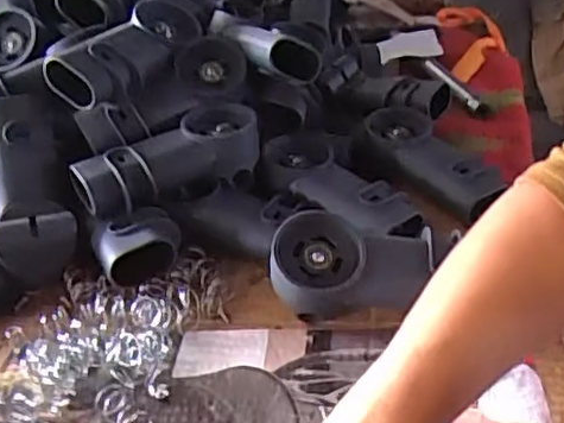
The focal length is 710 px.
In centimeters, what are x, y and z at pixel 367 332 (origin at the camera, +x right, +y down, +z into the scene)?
(6.4, 8.9, 53.0)

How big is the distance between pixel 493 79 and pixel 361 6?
0.869ft

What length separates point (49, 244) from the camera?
1.900ft

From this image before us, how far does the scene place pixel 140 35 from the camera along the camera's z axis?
644 mm

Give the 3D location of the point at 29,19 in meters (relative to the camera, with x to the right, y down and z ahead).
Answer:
(-0.245, -0.187, 0.698)

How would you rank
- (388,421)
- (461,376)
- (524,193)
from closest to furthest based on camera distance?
(388,421)
(461,376)
(524,193)

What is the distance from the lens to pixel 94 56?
592 millimetres

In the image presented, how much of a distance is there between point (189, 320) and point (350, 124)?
0.280 meters

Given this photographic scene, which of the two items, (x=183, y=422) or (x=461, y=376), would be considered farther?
(x=183, y=422)

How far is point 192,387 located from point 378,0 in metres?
0.799

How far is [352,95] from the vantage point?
79.3 cm

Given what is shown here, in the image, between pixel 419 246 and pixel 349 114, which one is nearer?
pixel 419 246

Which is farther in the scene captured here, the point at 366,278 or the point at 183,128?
the point at 183,128

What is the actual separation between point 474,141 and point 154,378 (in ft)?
1.413

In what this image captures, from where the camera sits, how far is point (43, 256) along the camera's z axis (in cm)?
58.3

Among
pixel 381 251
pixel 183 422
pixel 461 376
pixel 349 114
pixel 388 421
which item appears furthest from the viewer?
pixel 349 114

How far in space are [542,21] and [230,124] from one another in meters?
2.223

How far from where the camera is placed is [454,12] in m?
1.130

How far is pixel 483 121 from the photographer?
806 mm

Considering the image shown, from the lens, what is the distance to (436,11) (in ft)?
3.732

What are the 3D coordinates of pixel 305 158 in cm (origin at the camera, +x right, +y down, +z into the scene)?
(2.3, -5.0, 67.2)

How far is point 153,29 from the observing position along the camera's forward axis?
2.187 feet

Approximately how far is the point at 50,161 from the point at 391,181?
0.971 ft
